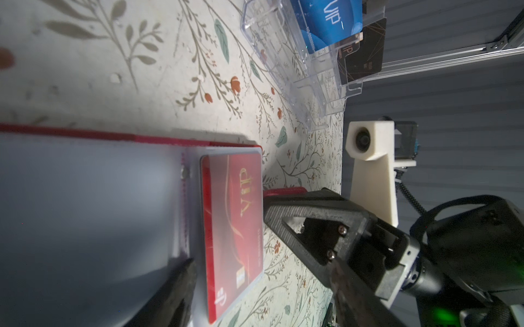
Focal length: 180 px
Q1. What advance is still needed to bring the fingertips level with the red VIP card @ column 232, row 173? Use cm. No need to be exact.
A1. 3 cm

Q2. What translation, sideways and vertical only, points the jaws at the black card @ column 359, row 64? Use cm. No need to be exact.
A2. Right 13 cm / up 9 cm

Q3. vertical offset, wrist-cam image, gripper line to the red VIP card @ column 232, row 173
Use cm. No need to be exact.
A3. Up 4 cm

